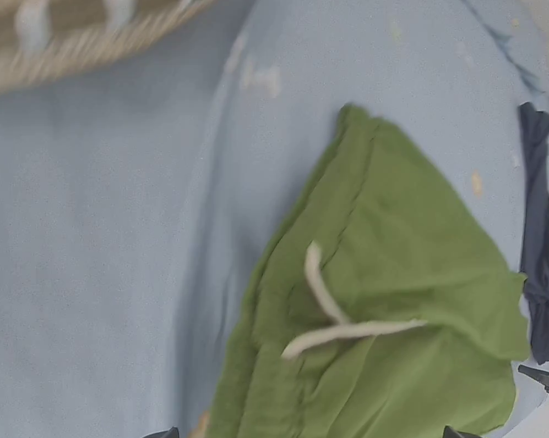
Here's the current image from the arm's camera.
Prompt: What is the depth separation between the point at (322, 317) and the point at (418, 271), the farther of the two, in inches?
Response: 2.0

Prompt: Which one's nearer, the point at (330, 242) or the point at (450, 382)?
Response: point at (330, 242)

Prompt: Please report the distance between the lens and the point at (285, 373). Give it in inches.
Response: 5.2

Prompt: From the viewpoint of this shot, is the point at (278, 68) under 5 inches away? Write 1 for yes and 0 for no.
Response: 0

